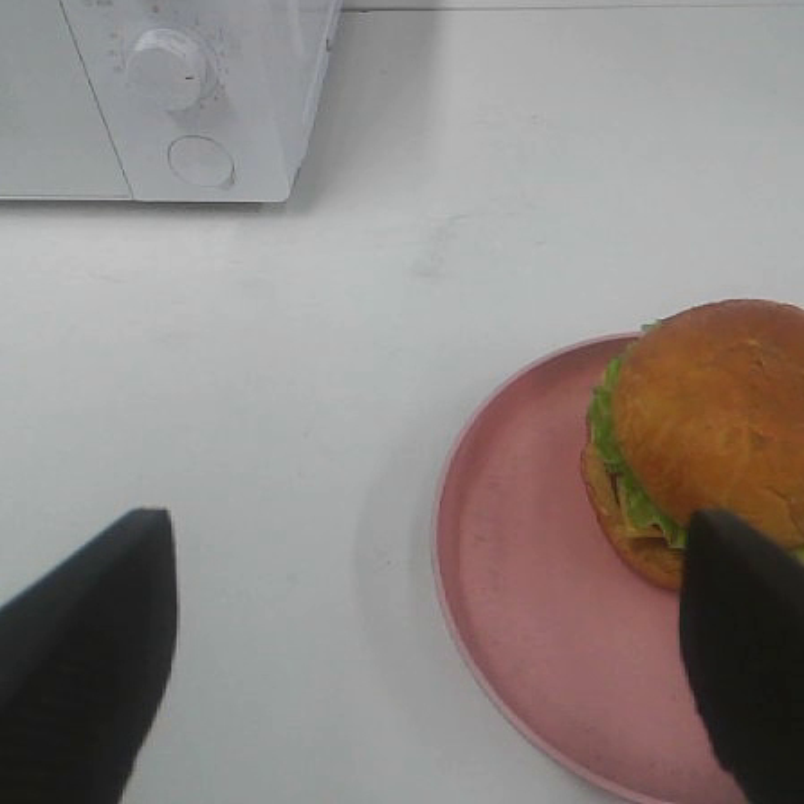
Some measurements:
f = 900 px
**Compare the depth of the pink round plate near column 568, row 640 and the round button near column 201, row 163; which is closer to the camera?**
The pink round plate.

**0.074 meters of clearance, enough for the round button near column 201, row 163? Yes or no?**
Yes.

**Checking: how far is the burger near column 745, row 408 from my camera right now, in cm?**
30.7 centimeters.

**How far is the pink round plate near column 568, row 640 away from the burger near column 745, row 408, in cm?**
11.8 centimeters.

